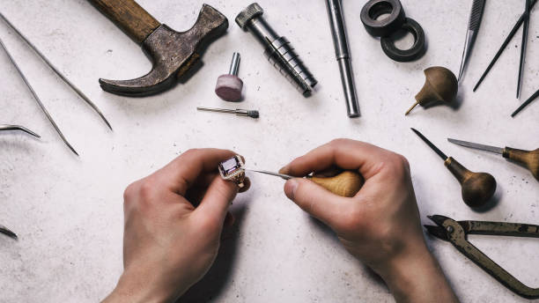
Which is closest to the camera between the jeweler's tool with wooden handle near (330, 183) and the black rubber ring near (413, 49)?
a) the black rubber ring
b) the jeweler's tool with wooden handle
b

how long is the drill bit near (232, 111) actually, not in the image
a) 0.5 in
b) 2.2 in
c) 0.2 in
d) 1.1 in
b

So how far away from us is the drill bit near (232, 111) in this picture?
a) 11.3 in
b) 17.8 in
b

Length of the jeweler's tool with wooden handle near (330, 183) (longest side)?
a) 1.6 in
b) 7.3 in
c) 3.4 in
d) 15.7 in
c

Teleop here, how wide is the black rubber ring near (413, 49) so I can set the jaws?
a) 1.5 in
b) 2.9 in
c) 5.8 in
a

